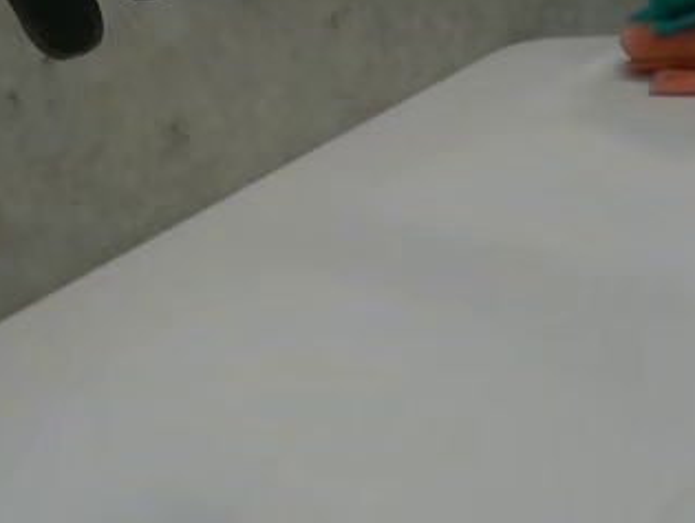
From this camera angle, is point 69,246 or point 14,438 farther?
point 69,246

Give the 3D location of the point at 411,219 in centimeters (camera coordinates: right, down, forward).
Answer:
(4.5, -2.9, 60.1)

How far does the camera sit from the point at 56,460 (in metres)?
0.460

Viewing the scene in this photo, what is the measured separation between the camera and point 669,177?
0.529 meters

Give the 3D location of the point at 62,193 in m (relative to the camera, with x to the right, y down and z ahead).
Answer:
(-0.226, -0.055, 0.706)

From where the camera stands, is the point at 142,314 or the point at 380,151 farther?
the point at 380,151

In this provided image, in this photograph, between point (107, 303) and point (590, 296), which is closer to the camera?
point (590, 296)

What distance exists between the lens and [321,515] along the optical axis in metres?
0.352

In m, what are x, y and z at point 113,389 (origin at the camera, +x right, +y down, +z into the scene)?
(-0.135, 0.074, 0.512)

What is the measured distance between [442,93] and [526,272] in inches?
17.56

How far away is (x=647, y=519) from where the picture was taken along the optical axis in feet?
0.969

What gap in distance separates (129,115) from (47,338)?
0.208 m

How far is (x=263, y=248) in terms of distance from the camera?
641 mm

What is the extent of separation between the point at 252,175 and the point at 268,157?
0.92 inches

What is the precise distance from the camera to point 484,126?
739mm

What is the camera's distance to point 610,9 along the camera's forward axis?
3.633ft

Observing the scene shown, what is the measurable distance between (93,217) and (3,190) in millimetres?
74

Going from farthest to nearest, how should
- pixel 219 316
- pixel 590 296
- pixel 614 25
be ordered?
pixel 614 25 > pixel 219 316 > pixel 590 296

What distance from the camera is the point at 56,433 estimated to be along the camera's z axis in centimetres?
48.5

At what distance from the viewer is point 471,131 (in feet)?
2.419

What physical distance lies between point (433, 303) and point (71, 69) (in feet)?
1.258

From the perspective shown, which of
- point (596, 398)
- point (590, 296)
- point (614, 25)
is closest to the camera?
point (596, 398)

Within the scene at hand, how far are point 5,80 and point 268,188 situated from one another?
0.232 metres
